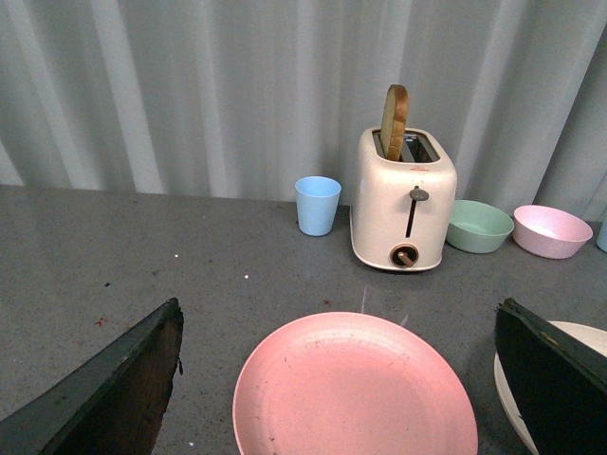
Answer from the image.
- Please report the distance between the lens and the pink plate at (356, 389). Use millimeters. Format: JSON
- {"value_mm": 400}
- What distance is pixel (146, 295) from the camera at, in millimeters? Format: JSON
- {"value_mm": 513}
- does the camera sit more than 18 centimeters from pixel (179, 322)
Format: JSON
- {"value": false}
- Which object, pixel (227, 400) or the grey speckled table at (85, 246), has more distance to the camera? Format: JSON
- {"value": "grey speckled table at (85, 246)"}
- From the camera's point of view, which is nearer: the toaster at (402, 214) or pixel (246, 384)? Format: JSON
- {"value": "pixel (246, 384)"}
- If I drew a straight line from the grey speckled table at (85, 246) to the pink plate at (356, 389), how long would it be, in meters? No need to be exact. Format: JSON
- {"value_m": 0.48}
